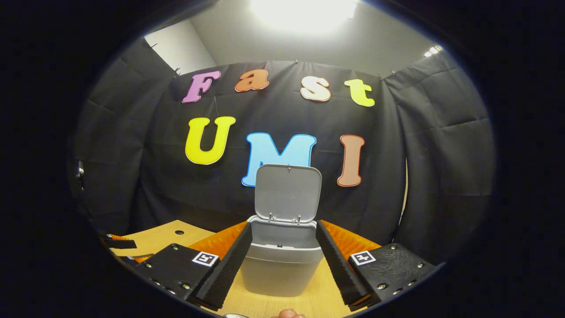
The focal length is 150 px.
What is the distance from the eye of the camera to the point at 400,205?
0.554 m

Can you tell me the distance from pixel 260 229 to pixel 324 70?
1.054 metres

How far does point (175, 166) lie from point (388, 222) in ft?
4.202

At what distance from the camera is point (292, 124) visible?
65.5cm

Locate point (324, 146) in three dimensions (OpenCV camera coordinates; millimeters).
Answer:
(189, -90, 639)

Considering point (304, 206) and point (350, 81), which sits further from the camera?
point (350, 81)

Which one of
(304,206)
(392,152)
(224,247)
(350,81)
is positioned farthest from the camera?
(350,81)

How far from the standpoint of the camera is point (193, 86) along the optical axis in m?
0.682

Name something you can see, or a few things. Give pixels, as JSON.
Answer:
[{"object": "bin", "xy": [282, 264]}]

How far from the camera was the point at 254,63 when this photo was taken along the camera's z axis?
72.3 cm

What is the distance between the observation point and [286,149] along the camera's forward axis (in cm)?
62.6

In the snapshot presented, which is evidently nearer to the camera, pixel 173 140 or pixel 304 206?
pixel 304 206

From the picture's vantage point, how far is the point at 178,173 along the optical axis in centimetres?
63.4

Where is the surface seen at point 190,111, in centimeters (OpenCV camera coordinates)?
(-57.7, -36.1, 66.6)

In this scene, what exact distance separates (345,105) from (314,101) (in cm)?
17.9

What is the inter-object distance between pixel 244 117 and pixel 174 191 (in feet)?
2.106

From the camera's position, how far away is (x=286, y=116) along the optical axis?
0.663 meters

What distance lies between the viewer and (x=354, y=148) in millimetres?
640
